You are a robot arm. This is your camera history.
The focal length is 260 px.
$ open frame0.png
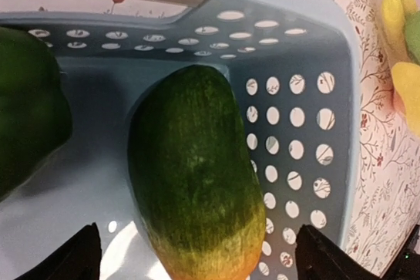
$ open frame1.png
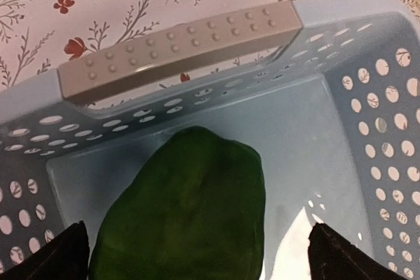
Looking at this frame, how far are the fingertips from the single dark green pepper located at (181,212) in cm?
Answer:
1.8
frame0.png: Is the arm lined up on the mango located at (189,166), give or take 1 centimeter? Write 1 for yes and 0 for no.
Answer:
0
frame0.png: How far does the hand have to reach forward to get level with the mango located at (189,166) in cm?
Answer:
1.3
